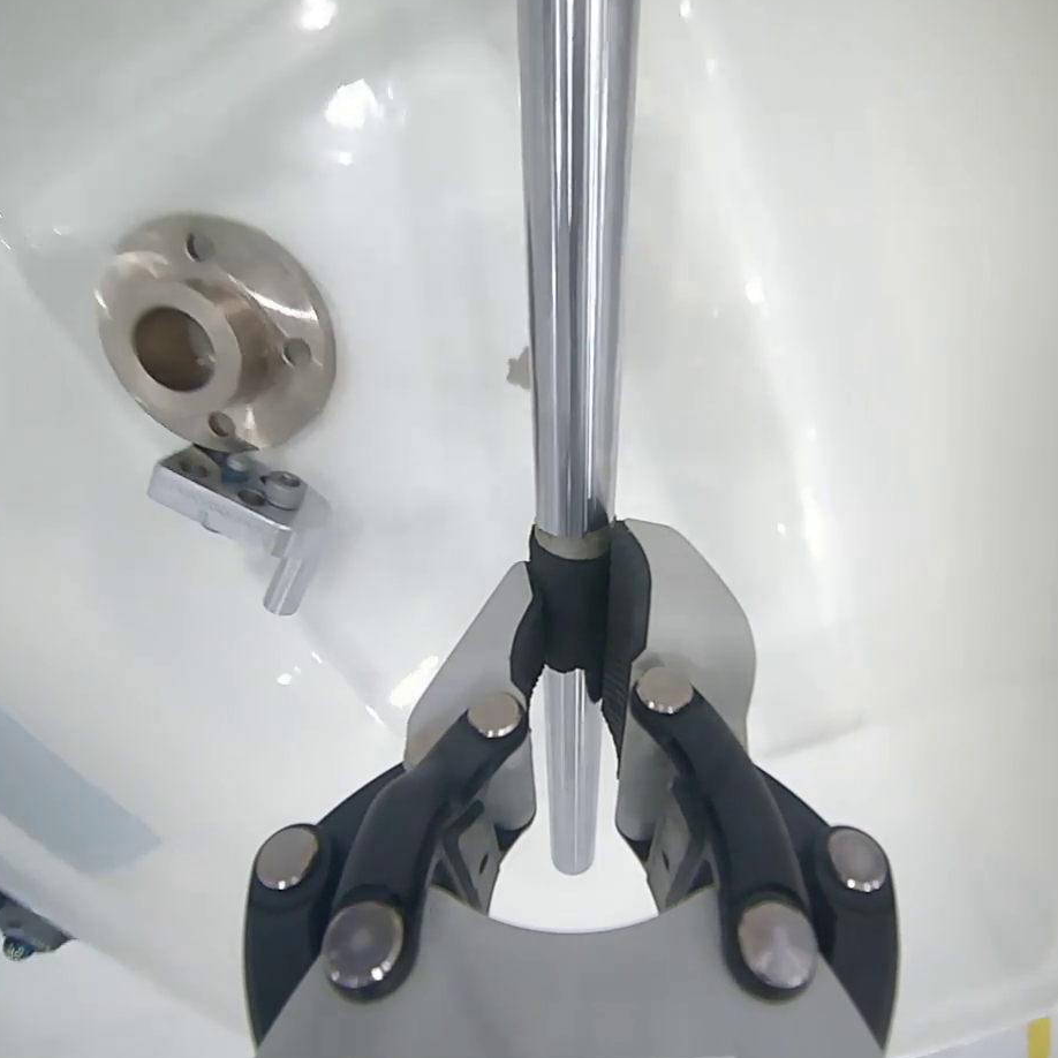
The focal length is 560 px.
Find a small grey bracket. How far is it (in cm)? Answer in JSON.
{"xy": [191, 482], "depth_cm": 15.0}
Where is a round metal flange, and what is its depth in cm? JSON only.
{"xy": [217, 330], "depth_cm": 13.4}
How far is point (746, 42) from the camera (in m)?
0.121
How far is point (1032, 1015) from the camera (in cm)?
35.4
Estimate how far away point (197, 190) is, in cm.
12.8
